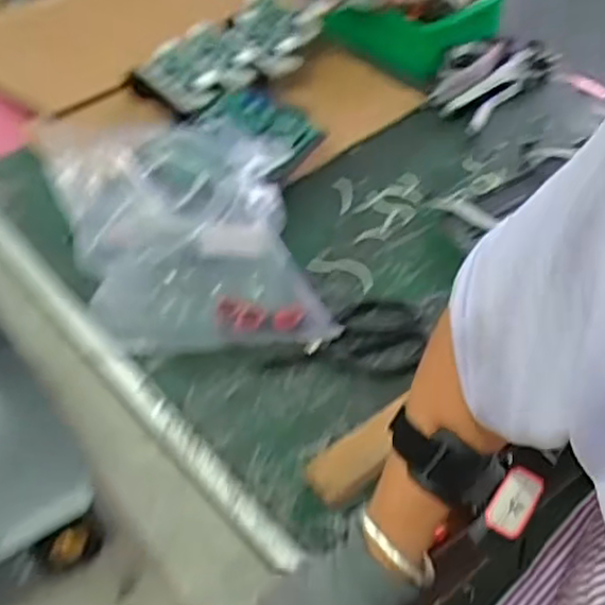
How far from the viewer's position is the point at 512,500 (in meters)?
0.396

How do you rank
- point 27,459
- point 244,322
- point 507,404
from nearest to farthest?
point 507,404
point 27,459
point 244,322

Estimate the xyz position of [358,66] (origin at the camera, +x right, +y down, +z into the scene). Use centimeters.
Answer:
(7.9, -30.6, 97.3)

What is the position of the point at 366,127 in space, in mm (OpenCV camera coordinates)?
(86, -218, 930)

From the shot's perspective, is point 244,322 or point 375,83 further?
point 375,83

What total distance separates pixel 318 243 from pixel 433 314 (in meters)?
0.161

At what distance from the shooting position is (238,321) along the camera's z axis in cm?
68.9

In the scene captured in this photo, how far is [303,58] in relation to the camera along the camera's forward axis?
96.7 centimetres

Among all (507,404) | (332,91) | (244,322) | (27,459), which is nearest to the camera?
(507,404)

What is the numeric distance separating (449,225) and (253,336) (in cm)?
23.6

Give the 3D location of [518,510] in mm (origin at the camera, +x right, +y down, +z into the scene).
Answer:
(125, 120, 395)

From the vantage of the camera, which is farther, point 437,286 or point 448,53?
point 448,53

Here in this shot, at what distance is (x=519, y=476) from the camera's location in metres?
0.399

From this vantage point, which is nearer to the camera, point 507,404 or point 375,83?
point 507,404

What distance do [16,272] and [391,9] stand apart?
54.8 centimetres

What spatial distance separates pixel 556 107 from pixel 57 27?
837 mm

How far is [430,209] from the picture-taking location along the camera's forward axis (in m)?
0.774

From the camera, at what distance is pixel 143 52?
52.37 inches

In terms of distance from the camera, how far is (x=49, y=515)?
44.9 cm

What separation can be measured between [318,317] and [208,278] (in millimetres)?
116

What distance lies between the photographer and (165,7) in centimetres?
127.9

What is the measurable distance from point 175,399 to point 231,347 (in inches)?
2.63

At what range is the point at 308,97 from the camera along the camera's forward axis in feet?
3.023
